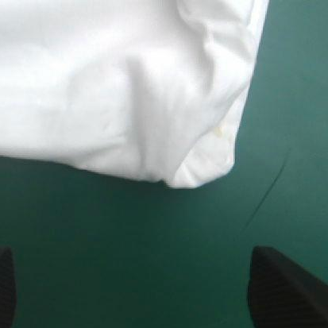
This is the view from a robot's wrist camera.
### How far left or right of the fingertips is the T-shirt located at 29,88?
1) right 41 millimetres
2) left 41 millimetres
2)

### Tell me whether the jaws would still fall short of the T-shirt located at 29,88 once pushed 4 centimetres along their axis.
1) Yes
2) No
1)

